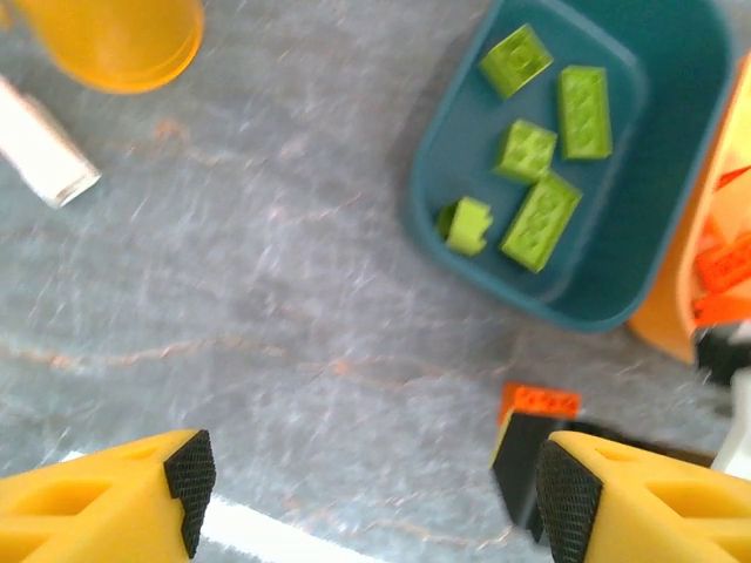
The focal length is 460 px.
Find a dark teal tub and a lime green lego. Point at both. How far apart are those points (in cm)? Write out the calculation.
Dark teal tub: pixel (665, 53), depth ≈ 33.4 cm
Lime green lego: pixel (552, 202), depth ≈ 32.3 cm
Difference across the image ≈ 14.2 cm
Depth difference = 33.4 - 32.3 = 1.1 cm
Straight-line distance = √(difference across the image² + depth difference²) = √(14.2² + 1.1²) = 14.2 cm
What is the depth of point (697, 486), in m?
0.069
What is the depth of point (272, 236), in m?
0.290
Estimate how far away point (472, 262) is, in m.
0.316
